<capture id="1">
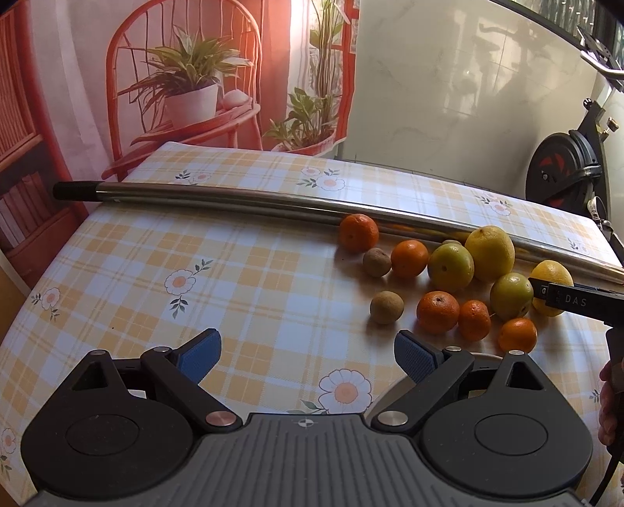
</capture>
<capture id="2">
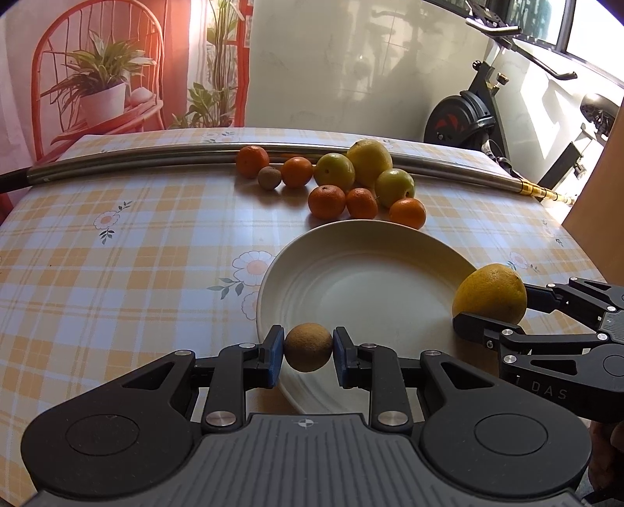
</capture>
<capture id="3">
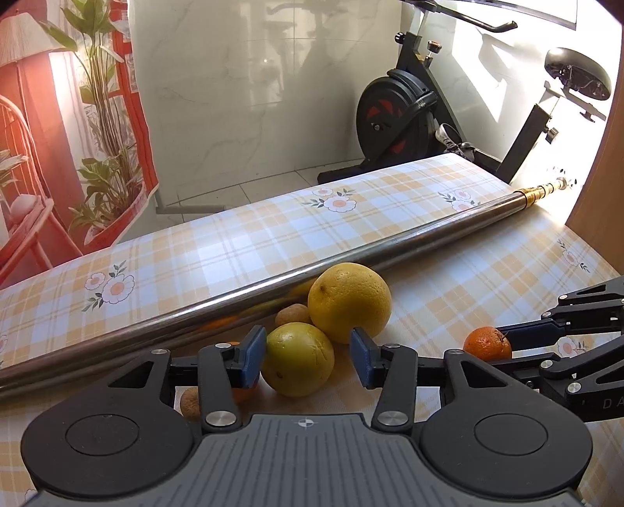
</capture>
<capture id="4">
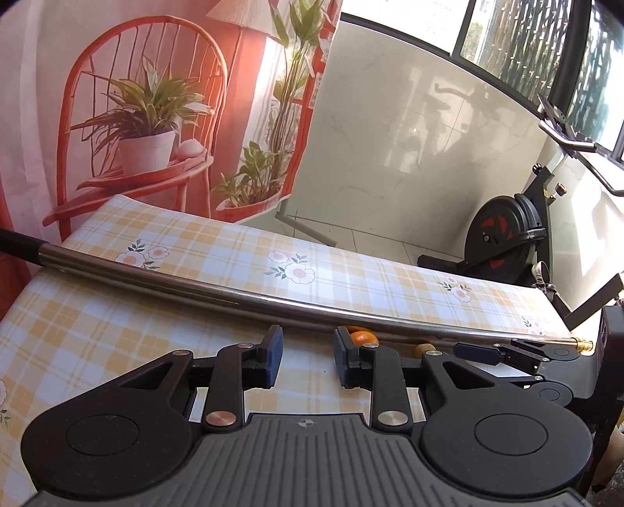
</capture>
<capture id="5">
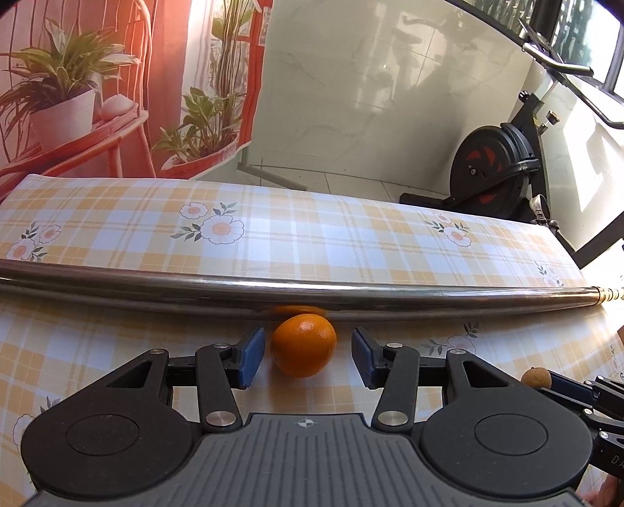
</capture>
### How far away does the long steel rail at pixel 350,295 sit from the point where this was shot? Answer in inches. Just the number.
7.3

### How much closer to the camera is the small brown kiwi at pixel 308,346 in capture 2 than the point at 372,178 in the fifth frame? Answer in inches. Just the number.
48.0

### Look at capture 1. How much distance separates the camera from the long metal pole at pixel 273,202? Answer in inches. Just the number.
12.0

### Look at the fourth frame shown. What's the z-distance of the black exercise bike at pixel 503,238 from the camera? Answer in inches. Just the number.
42.1

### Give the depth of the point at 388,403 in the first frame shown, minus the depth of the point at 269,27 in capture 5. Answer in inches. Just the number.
-25.0

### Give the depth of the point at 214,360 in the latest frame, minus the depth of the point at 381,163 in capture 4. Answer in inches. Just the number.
-45.9

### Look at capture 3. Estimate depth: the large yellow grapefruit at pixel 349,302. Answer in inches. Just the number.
6.9

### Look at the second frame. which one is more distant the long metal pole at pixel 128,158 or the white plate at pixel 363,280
long metal pole

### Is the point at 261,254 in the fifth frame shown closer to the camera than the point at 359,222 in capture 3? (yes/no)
Yes.

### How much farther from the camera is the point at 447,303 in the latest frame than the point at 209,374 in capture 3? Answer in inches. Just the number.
4.8

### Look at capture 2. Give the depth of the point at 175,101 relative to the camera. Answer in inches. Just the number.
28.8

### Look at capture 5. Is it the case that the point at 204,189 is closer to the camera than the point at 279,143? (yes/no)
Yes.

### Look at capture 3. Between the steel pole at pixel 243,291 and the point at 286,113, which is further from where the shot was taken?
point at 286,113

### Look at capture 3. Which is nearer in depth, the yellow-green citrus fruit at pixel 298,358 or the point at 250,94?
yellow-green citrus fruit at pixel 298,358

